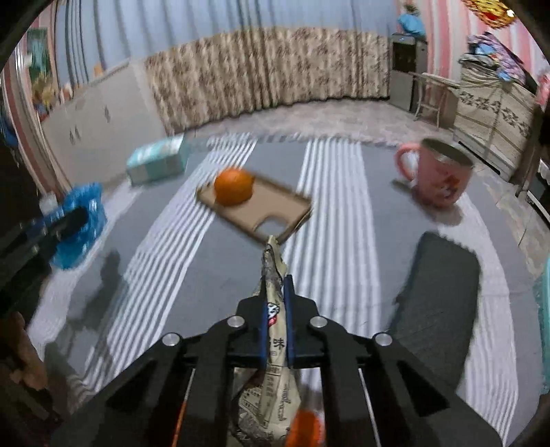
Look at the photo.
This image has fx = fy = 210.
[request] depth from camera for the point at (330, 205)
Answer in a sentence.
[reply] The distance from the camera to the point at (330, 205) is 23.3 cm.
[request] Can you tell me whether the point at (195, 65) or the point at (359, 167) is closer to the camera? Answer in a sentence.
[reply] Looking at the point at (195, 65) and the point at (359, 167), what sits nearer the lens is the point at (359, 167).
[request] What is the direct line distance between the point at (330, 205) and the point at (248, 360)? Answer in a sentence.
[reply] The estimated distance from the point at (248, 360) to the point at (330, 205) is 19.7 cm.
[request] Is it the point at (256, 174) or the point at (213, 76) that's farther from the camera? Answer in a sentence.
[reply] Between the point at (213, 76) and the point at (256, 174), the one that lies farther from the camera is the point at (213, 76).
[request] Compare the depth of the point at (277, 72) and the point at (248, 360). Which is farther? Answer in a sentence.
[reply] Between the point at (248, 360) and the point at (277, 72), the one that lies farther from the camera is the point at (277, 72).
